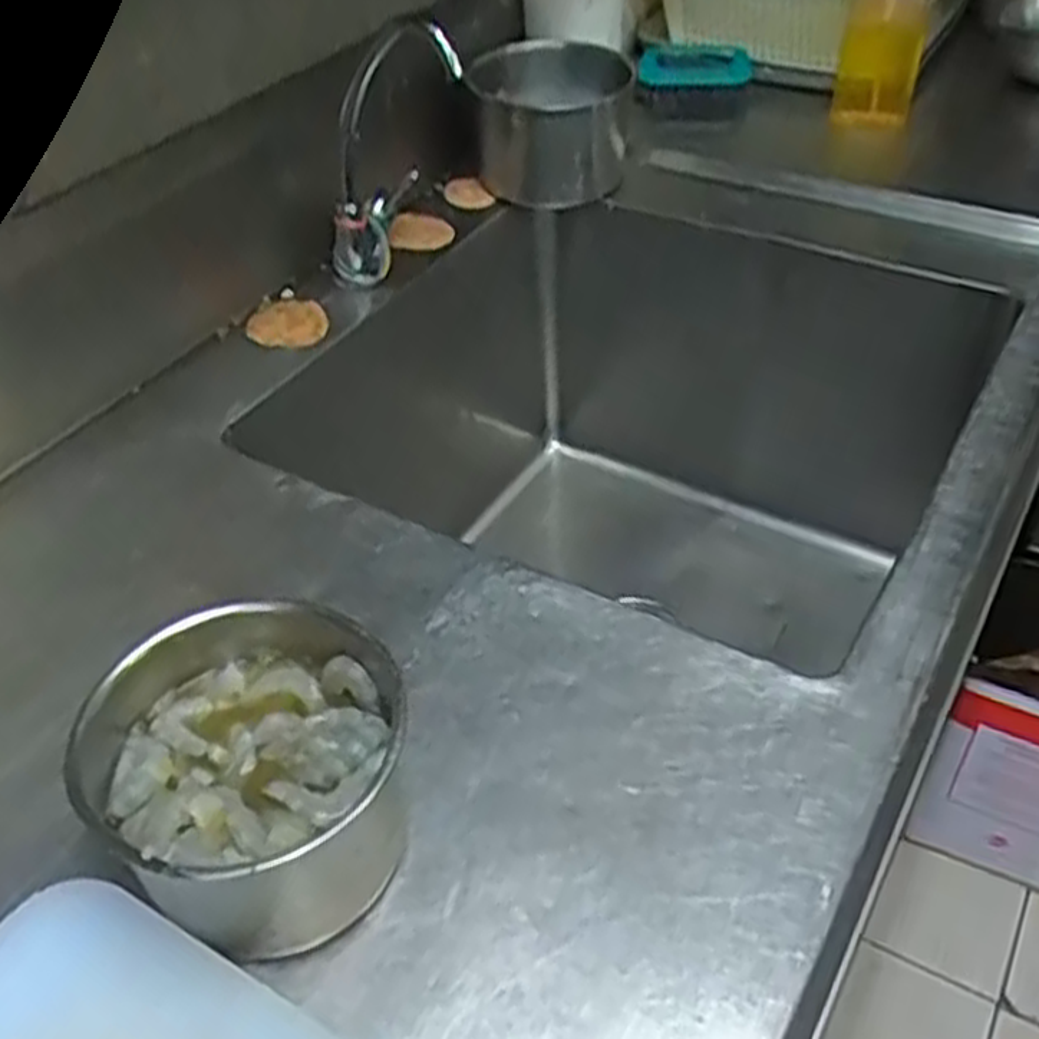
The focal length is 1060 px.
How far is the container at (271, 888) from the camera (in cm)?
54.4
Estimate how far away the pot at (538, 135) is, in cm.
114.5
